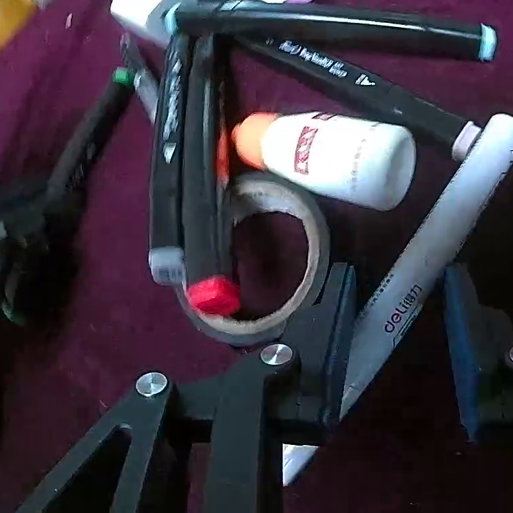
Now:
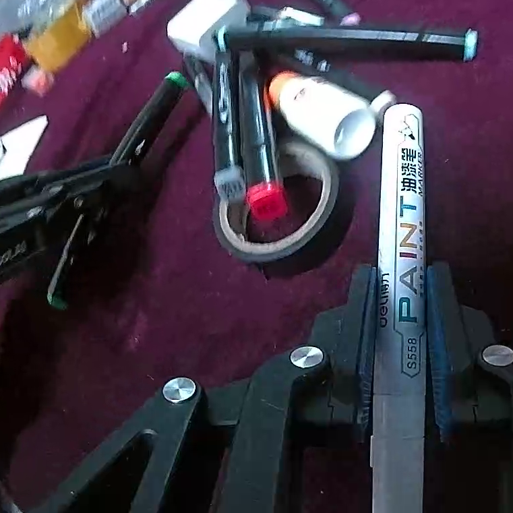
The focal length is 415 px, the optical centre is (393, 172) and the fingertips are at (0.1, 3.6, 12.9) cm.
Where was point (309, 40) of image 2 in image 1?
[281, 22]
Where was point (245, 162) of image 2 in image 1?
[189, 234]
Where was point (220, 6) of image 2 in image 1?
out of view
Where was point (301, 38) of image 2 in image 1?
[271, 20]
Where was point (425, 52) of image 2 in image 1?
[431, 46]
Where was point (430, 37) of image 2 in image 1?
[438, 28]
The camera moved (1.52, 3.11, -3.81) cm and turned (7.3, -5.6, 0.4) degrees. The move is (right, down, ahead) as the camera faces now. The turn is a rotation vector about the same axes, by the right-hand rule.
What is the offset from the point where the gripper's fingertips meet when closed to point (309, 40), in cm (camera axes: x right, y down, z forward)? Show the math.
In image 1: (281, 22)
Lens distortion: large, but it has little effect on this depth
Corrected for the turn = (281, 22) rotated by (-7.3, 5.6, -0.4) degrees = (326, 83)
Disparity in y = 83 - 40 = 43 px
Pixels from centre = 83 - 172 = -89 px
Depth = (focal length * move down - pixels from centre * move ahead) / disparity = (415 * 3.11 - (-89) * (-3.81)) / 43 = (1290.65 - 339.09) / 43 = 951.56 / 43 = 22.1 cm
Right of the camera ~ -4.7 cm
Down from the camera ~ -7.4 cm
From the fingertips = (right, down, depth) - fingertips = (-4.7, -7.4, 22.1) - (0.1, 3.6, 12.9) = (-4.8, -11.0, 9.2) cm
Between the fingers? no
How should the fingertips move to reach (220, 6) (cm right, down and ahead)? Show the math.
In image 1: out of view, so can't triangulate
Depth ~ 25.6 cm
Right of the camera ~ -12.1 cm
Down from the camera ~ -11.6 cm
From the fingertips = (right, down, depth) - fingertips = (-12.1, -11.6, 25.6) - (0.1, 3.6, 12.9) = (-12.2, -15.2, 12.7) cm
Between the fingers? no
